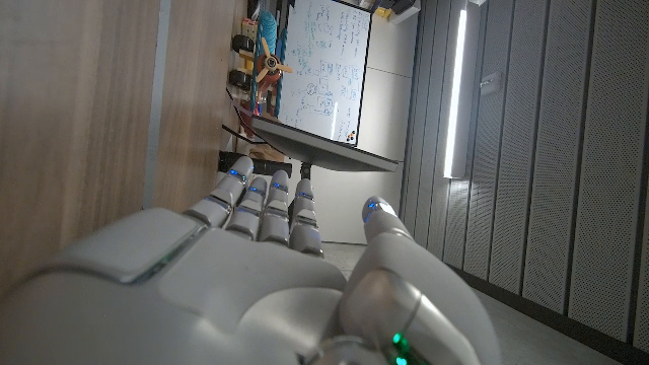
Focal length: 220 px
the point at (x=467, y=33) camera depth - 1.7 m.
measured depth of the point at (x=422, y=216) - 2.1 m.
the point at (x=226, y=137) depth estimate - 0.6 m.
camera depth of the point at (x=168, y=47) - 0.2 m.
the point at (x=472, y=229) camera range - 1.6 m.
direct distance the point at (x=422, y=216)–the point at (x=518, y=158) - 0.9 m.
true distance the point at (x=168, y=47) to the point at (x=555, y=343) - 1.6 m.
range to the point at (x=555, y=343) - 1.0 m.
